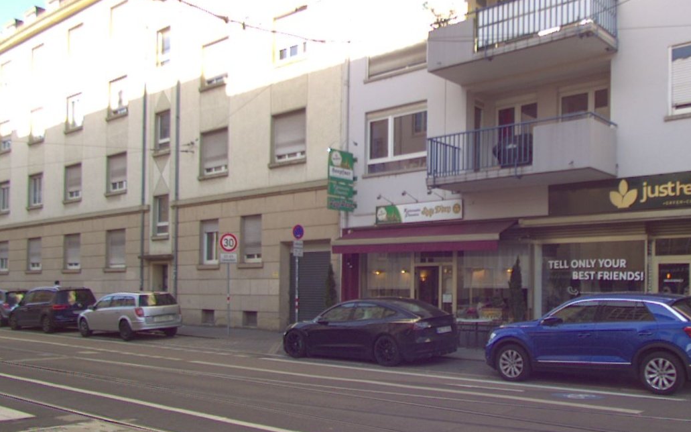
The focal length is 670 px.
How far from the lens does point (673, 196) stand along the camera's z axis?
535 inches

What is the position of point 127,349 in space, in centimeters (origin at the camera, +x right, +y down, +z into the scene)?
(-594, 356, 1871)

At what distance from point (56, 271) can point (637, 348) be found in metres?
30.3

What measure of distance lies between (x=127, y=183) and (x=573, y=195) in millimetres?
20464

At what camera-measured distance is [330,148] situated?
21102mm

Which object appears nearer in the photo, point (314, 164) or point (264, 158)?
point (314, 164)

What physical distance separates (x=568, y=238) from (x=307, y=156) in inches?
359

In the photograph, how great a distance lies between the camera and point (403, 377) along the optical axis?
1198 centimetres

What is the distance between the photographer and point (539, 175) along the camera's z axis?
48.5 feet

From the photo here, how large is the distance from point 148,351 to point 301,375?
7.32m

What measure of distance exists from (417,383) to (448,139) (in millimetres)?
8518

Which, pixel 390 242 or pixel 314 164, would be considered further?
pixel 314 164

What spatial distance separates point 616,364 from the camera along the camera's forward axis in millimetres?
10153

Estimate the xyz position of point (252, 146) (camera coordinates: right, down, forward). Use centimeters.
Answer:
(-314, -230, 2380)

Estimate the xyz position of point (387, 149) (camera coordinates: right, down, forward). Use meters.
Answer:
(1.26, -1.84, 19.53)

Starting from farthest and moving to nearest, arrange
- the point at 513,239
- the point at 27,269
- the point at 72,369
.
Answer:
the point at 27,269 > the point at 513,239 > the point at 72,369

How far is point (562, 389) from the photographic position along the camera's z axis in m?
10.2

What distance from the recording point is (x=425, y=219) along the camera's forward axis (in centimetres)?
1818

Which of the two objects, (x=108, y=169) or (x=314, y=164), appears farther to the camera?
(x=108, y=169)

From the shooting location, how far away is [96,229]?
31369 millimetres

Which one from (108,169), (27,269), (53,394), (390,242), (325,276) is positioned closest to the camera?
(53,394)

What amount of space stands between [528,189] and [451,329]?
4.29 m

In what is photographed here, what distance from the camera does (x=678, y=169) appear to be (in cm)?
1363
